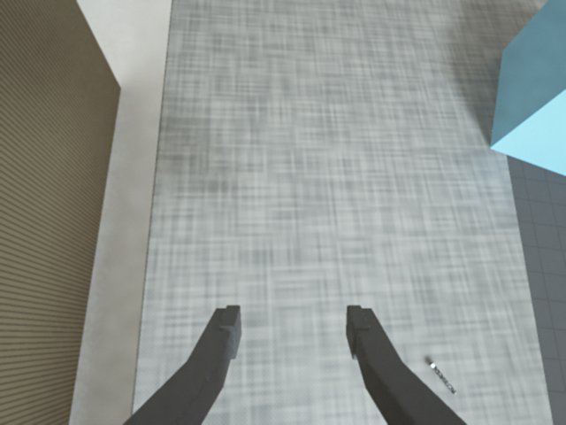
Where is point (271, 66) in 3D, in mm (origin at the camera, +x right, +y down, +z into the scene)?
(-10, -133, 298)

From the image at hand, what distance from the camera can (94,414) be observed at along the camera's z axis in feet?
2.33

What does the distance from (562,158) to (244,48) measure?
0.958 ft

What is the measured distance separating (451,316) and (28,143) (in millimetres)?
696

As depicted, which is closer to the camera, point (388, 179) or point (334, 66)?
point (388, 179)

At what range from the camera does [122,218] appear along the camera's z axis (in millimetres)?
871

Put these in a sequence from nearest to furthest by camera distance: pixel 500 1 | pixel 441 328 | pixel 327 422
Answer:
pixel 327 422 → pixel 441 328 → pixel 500 1

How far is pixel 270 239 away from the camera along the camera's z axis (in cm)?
24.0

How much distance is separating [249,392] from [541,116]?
0.29m

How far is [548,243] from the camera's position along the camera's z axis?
0.26 m

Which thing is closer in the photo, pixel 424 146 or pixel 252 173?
pixel 252 173

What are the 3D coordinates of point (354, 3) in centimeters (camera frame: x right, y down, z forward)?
(7.4, -21.8, 34.0)

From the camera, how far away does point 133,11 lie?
3.718ft

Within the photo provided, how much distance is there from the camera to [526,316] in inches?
9.41

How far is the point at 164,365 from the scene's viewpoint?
0.20 metres

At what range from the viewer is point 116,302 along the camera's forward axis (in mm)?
796

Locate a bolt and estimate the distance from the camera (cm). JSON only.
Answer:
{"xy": [441, 376], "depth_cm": 21.5}

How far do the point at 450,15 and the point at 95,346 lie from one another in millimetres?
903
